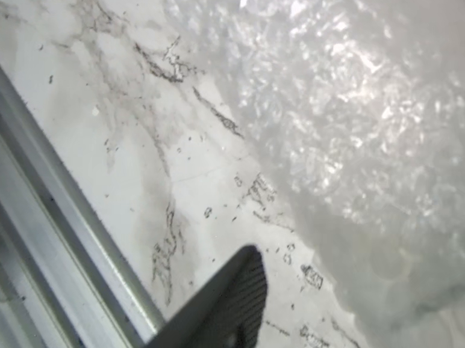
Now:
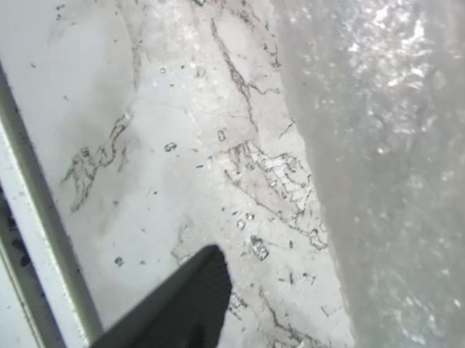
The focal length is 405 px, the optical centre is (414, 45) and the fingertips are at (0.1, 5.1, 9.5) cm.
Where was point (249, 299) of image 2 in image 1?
[324, 334]
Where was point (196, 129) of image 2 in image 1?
[219, 186]
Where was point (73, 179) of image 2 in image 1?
[158, 276]
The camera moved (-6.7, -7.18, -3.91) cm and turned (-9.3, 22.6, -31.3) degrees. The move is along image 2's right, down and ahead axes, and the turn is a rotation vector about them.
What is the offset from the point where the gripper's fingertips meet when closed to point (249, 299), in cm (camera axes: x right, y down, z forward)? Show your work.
Same point in image 1: (324, 334)
Lens distortion: small
With the camera's turn undone = (324, 334) rotated by (9.3, -22.6, 31.3) degrees = (-1, 161)
Shift in x = -1 - 249 = -250 px
Pixels from centre = -1 - 414 = -415 px
Depth = (focal length * move right - pixels from centre * move ahead) / shift = (405 * (-6.7) - (-415) * (-3.91)) / (-250) = (-2713.5 - 1622.65) / (-250) = -4336.15 / (-250) = 17.3 cm
Right of the camera ≈ -7.0 cm
Down from the camera ≈ 10.2 cm
From the fingertips = (right, down, depth) - fingertips = (-7.0, 10.2, 17.3) - (0.1, 5.1, 9.5) = (-7.1, 5.1, 7.8) cm
Between the fingers? no
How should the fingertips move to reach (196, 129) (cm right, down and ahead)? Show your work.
Same point in image 1: (219, 186)
Lens distortion: small
With the camera's turn undone = (219, 186) rotated by (9.3, -22.6, 31.3) degrees = (-74, -58)
Shift in x = -74 - 196 = -270 px
Pixels from centre = -74 - 414 = -488 px
Depth = (focal length * move right - pixels from centre * move ahead) / shift = (405 * (-6.7) - (-488) * (-3.91)) / (-270) = (-2713.5 - 1908.08) / (-270) = -4621.58 / (-270) = 17.1 cm
Right of the camera ≈ -9.2 cm
Down from the camera ≈ 3.3 cm
From the fingertips = (right, down, depth) - fingertips = (-9.2, 3.3, 17.1) - (0.1, 5.1, 9.5) = (-9.3, -1.8, 7.6) cm
Between the fingers? no
